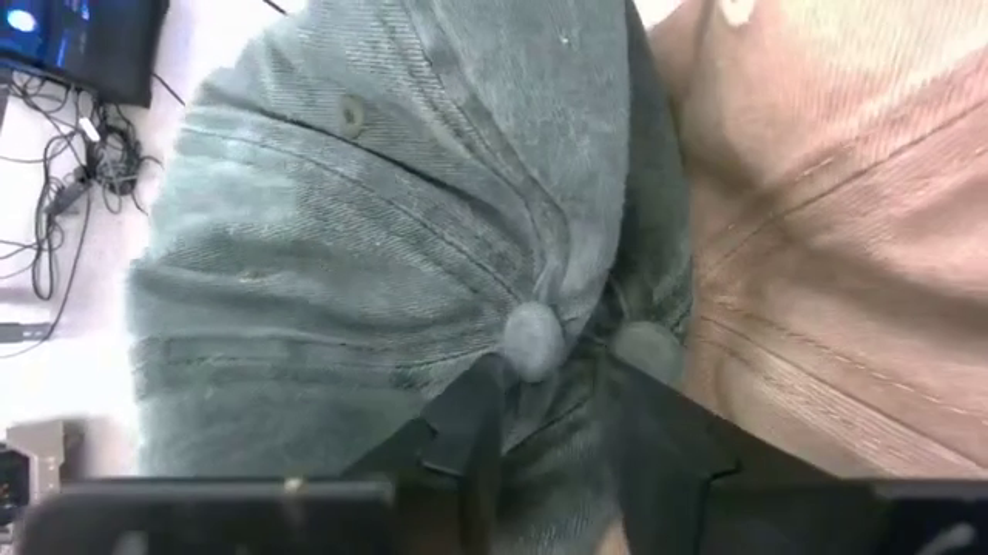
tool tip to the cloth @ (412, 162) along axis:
24 mm
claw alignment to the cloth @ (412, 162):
left by 30 mm, up by 42 mm
